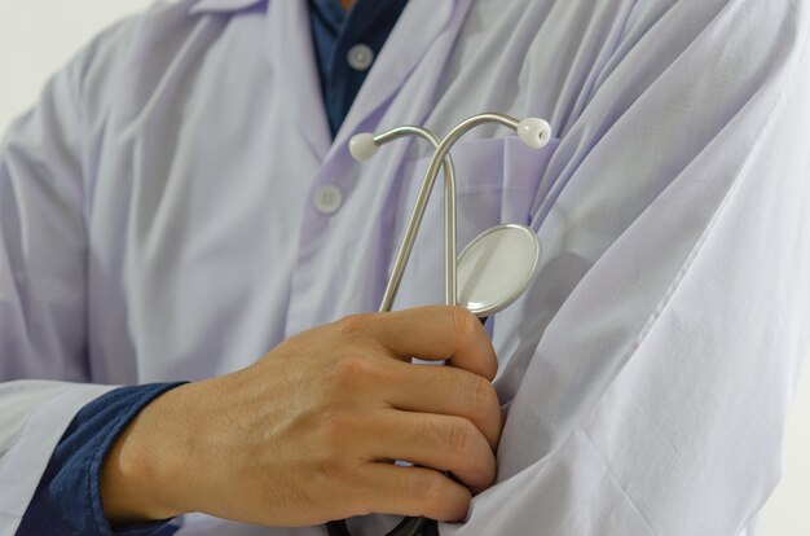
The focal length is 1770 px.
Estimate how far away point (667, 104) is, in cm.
73.8
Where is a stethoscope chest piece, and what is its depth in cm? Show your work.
Pixel: (497, 268)
Edge pixels: (466, 307), (528, 228)
Apparent size = √((528 − 466)² + (307 − 228)²) = 100 px
Real size ≈ 4.2 cm
Distance from the camera = focal length × real size ÷ apparent size = 1770 × 4.2 ÷ 100 = 74.3 cm
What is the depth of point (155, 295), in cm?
91.5
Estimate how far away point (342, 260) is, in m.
0.853
